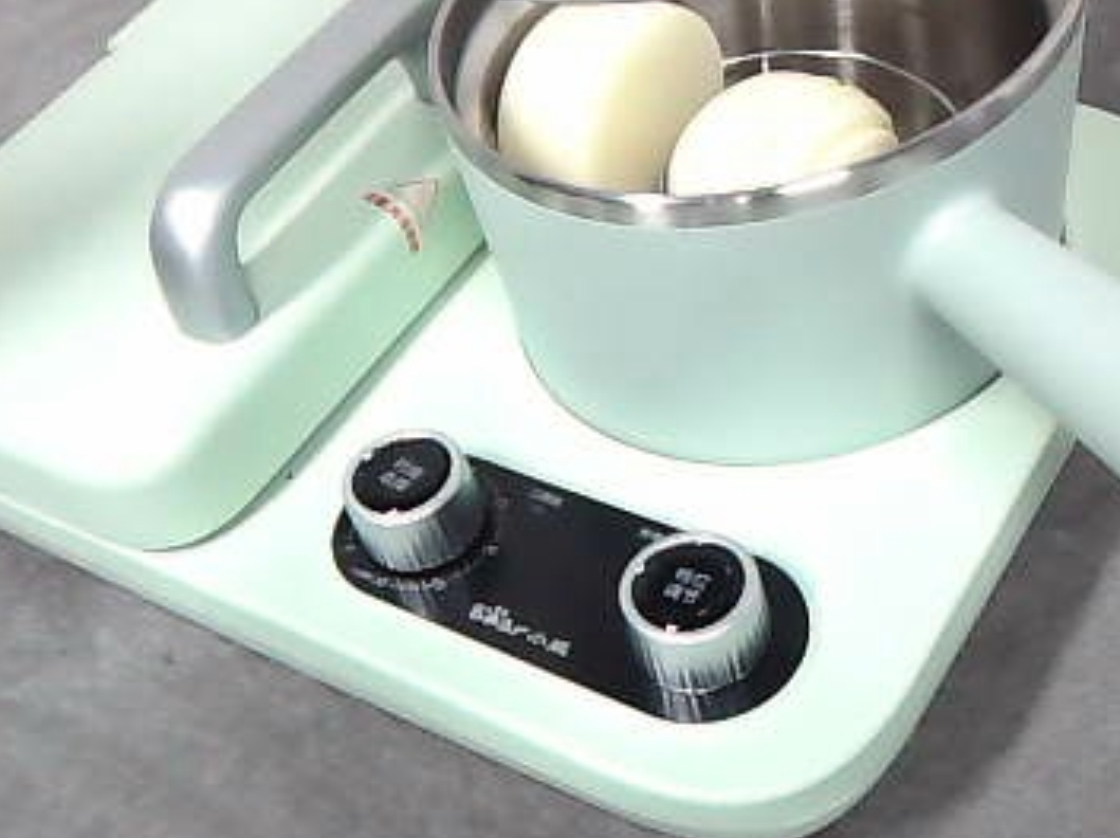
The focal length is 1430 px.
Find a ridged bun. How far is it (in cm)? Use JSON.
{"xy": [782, 131], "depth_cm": 34.6}
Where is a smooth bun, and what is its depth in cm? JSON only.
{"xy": [607, 96], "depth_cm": 36.5}
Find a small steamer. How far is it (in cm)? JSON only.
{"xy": [766, 290], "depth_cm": 32.1}
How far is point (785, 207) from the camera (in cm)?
30.3
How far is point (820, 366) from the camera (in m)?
0.34
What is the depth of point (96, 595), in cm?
46.5
